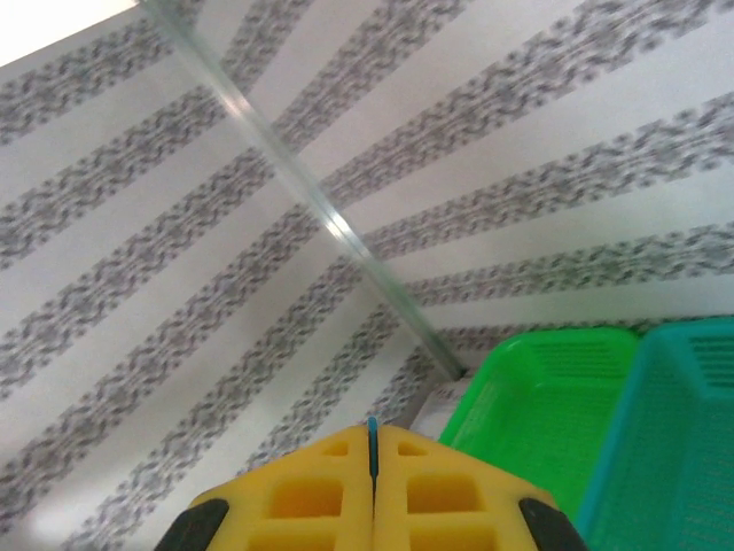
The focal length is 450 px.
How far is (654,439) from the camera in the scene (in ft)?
1.755

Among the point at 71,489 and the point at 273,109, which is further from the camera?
the point at 273,109

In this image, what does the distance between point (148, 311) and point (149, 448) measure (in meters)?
0.215

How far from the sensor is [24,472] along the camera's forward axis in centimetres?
61.9

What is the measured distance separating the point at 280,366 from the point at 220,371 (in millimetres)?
108

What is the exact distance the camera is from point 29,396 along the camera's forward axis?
2.065 feet

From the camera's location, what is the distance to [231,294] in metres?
0.796

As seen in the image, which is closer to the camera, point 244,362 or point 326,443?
point 326,443

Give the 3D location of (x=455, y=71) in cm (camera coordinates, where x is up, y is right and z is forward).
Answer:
(25.2, 10.7, 54.2)

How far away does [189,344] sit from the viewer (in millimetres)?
751

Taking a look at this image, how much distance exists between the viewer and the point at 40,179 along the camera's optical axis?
0.659 m

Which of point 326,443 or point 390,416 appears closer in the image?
point 326,443

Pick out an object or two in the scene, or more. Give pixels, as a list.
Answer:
- blue strand (373, 425)

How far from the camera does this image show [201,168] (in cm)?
78.8

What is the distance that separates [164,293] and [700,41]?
747mm

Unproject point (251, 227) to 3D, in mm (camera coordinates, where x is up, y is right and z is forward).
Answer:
(96, -212, 827)

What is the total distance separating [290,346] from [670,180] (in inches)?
25.12

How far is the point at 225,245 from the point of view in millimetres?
798
